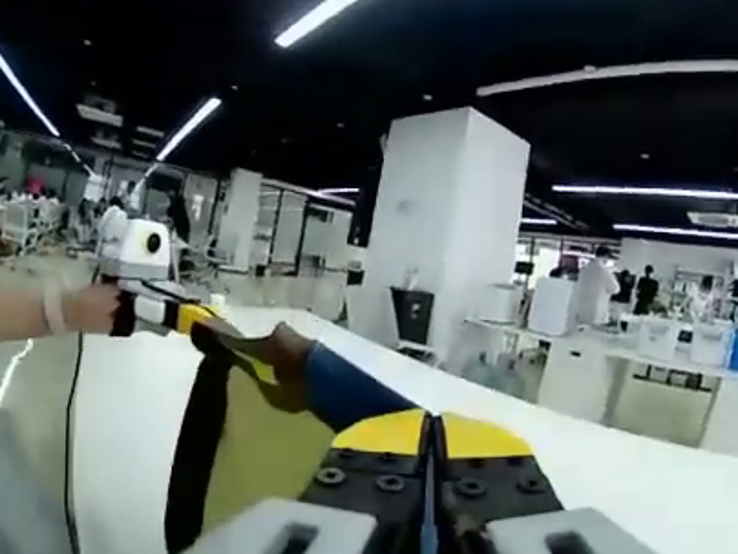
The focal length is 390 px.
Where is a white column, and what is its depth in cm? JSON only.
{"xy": [442, 222], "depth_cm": 315.6}
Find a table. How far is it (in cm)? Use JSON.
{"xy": [680, 512], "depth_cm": 44.5}
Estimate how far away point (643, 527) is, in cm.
42.6
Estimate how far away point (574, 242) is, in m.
5.664
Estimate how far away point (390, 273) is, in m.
3.393
